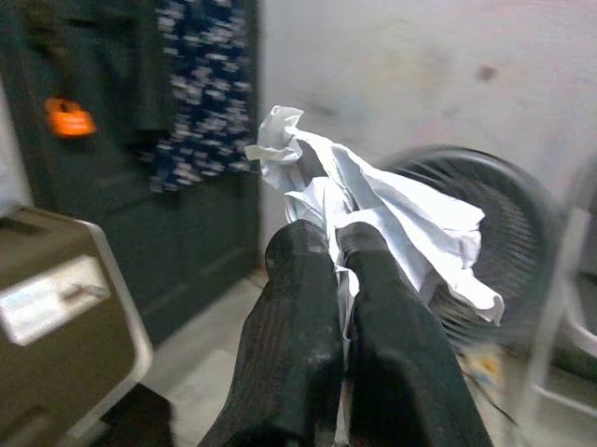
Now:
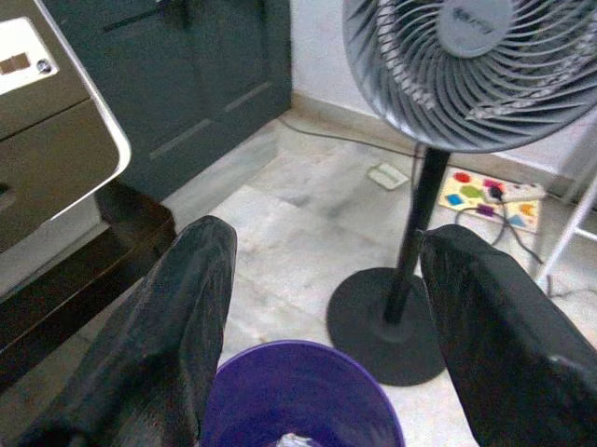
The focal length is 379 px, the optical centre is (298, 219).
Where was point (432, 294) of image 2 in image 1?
on the gripper
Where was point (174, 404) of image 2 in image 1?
on the gripper
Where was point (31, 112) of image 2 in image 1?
[79, 334]
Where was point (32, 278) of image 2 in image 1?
out of view
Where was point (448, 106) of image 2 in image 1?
hidden
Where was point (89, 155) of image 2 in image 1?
[116, 365]
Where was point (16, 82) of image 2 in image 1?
[73, 310]
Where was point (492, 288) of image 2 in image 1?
on the gripper
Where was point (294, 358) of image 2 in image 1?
out of view
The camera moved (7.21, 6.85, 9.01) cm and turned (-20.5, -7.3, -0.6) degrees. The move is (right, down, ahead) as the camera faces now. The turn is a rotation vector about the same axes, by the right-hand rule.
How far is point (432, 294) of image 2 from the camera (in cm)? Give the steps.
In image 1: it moves with the camera, so can't triangulate
Depth: about 9.5 cm
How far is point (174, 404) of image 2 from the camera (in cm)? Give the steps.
In image 1: it moves with the camera, so can't triangulate
Depth: about 6.1 cm
